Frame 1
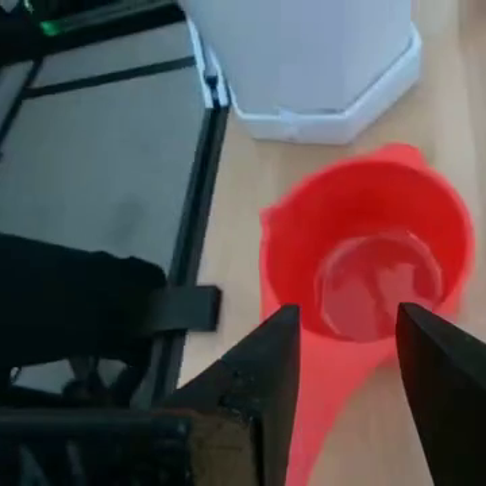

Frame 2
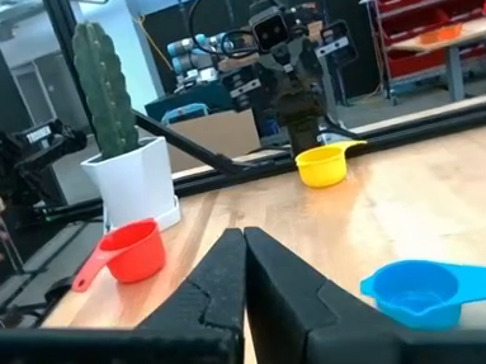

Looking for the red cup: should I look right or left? left
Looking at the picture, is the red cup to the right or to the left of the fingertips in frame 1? right
